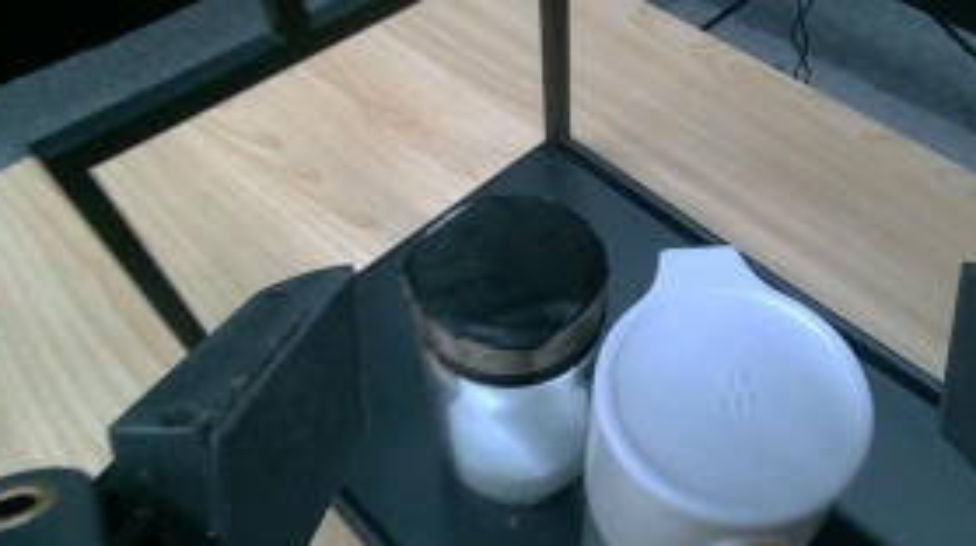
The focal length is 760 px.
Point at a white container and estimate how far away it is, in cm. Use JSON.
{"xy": [732, 411], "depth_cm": 16.0}
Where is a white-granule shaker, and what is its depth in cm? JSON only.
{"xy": [505, 264], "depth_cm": 21.2}
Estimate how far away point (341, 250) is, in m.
0.370
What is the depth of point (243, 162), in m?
0.407
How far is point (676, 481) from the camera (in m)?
0.149
